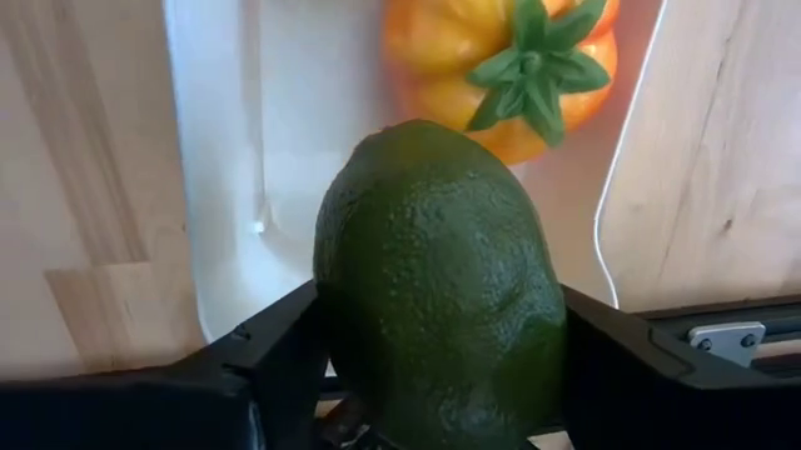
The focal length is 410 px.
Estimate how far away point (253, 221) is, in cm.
19.0
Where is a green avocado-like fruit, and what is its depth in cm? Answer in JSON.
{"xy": [441, 291], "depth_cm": 7.2}
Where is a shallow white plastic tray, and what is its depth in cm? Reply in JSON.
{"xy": [282, 99], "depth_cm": 17.0}
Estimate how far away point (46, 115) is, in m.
0.165
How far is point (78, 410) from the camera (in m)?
0.036
